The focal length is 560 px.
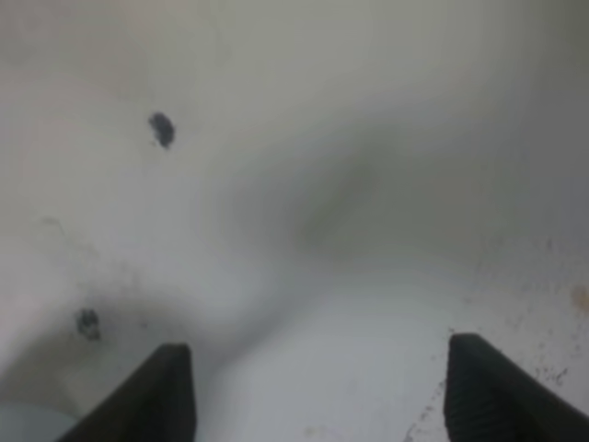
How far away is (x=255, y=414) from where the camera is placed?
0.625ft

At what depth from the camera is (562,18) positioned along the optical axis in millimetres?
195

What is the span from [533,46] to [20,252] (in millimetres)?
184

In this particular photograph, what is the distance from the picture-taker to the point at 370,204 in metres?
0.191

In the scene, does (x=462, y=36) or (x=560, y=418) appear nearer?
(x=560, y=418)

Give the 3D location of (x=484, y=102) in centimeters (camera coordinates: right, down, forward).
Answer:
(6.4, -4.1, 19.4)

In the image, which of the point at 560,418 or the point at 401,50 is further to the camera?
the point at 401,50

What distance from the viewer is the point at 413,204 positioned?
19.2 centimetres

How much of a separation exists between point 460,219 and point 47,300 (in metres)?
0.140

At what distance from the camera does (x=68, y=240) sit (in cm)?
18.3

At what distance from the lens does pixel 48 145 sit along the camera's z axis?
181 mm

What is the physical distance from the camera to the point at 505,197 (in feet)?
0.642

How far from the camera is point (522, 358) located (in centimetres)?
19.9

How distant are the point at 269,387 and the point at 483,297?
80mm

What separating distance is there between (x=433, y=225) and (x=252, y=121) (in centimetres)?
7.1

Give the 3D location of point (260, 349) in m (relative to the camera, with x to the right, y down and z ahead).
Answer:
(-0.012, 0.043, 0.189)

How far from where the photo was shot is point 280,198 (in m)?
0.188

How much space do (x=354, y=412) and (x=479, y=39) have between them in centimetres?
13.4

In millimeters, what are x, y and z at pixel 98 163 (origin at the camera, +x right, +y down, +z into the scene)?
(-64, -19, 182)

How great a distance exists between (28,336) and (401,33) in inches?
6.22
